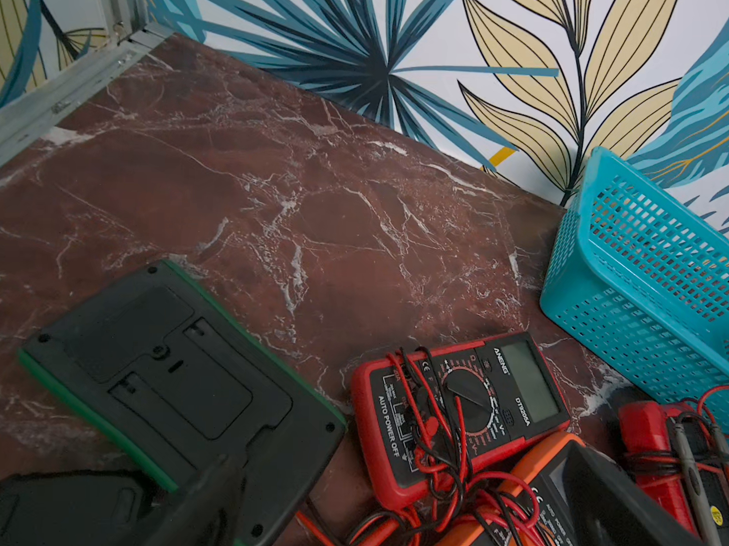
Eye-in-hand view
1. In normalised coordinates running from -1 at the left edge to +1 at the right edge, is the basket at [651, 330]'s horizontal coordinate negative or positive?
Positive
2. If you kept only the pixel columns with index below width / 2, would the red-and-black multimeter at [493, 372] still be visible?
No
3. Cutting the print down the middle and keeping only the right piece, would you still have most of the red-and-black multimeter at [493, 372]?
Yes
